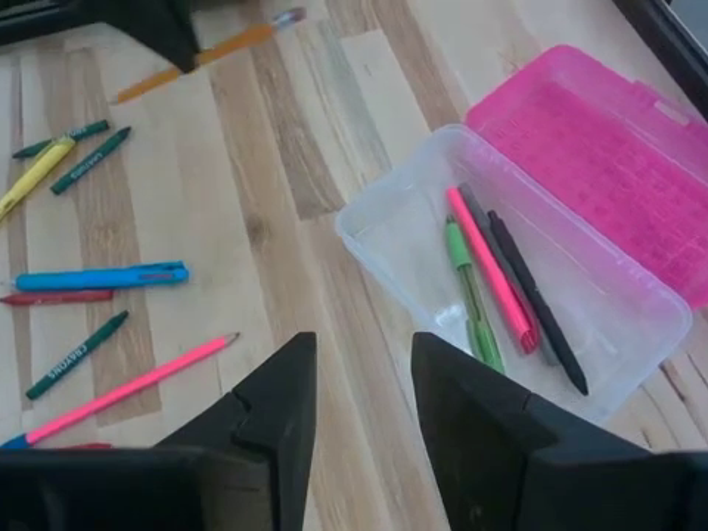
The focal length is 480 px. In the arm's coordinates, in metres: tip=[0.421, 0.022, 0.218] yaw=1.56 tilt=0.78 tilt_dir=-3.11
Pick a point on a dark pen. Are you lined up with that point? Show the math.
Dark pen: at (506, 244)
Spot straight below the gripper: (351, 437)
Error right in the picture ≈ 0.119 m
Error up in the picture ≈ 0.134 m
Picture right, in the arm's axes = (cos(yaw), sin(yaw)) = (cos(1.56), sin(1.56)) = (0.011, 1.000)
Picture up, in the arm's axes = (-sin(yaw), cos(yaw)) = (-1.000, 0.011)
Move = error right * picture right + error up * picture up = 0.119 * (0.011, 1.000) + 0.134 * (-1.000, 0.011) = (-0.133, 0.120) m
New position = tip + move = (0.421, 0.022) + (-0.133, 0.120) = (0.288, 0.142) m
Distance to move = sqrt((-0.133)^2 + 0.120^2) = 0.179 m
Lined up (within 0.02 m)? 0.179 >= 0.02, so no
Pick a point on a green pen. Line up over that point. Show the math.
Green pen: at (74, 359)
Spot straight below the gripper: (351, 437)
Error right in the picture ≈ -0.200 m
Error up in the picture ≈ 0.053 m
Picture right, in the arm's axes = (cos(yaw), sin(yaw)) = (cos(1.56), sin(1.56)) = (0.011, 1.000)
Picture up, in the arm's axes = (-sin(yaw), cos(yaw)) = (-1.000, 0.011)
Move = error right * picture right + error up * picture up = -0.200 * (0.011, 1.000) + 0.053 * (-1.000, 0.011) = (-0.055, -0.199) m
New position = tip + move = (0.421, 0.022) + (-0.055, -0.199) = (0.366, -0.177) m
Distance to move = sqrt((-0.055)^2 + (-0.199)^2) = 0.206 m
Lined up to begin with (within 0.02 m)? 0.206 >= 0.02, so no
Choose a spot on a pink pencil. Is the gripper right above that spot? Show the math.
Pink pencil: at (205, 351)
Spot straight below the gripper: (351, 437)
Error right in the picture ≈ -0.104 m
Error up in the picture ≈ 0.058 m
Picture right, in the arm's axes = (cos(yaw), sin(yaw)) = (cos(1.56), sin(1.56)) = (0.011, 1.000)
Picture up, in the arm's axes = (-sin(yaw), cos(yaw)) = (-1.000, 0.011)
Move = error right * picture right + error up * picture up = -0.104 * (0.011, 1.000) + 0.058 * (-1.000, 0.011) = (-0.059, -0.103) m
New position = tip + move = (0.421, 0.022) + (-0.059, -0.103) = (0.362, -0.081) m
Distance to move = sqrt((-0.059)^2 + (-0.103)^2) = 0.119 m
Lined up (within 0.02 m)? 0.119 >= 0.02, so no
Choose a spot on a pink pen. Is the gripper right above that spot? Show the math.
Pink pen: at (514, 314)
Spot straight below the gripper: (351, 437)
Error right in the picture ≈ 0.114 m
Error up in the picture ≈ 0.078 m
Picture right, in the arm's axes = (cos(yaw), sin(yaw)) = (cos(1.56), sin(1.56)) = (0.011, 1.000)
Picture up, in the arm's axes = (-sin(yaw), cos(yaw)) = (-1.000, 0.011)
Move = error right * picture right + error up * picture up = 0.114 * (0.011, 1.000) + 0.078 * (-1.000, 0.011) = (-0.077, 0.115) m
New position = tip + move = (0.421, 0.022) + (-0.077, 0.115) = (0.344, 0.137) m
Distance to move = sqrt((-0.077)^2 + 0.115^2) = 0.138 m
Lined up (within 0.02 m)? 0.138 >= 0.02, so no
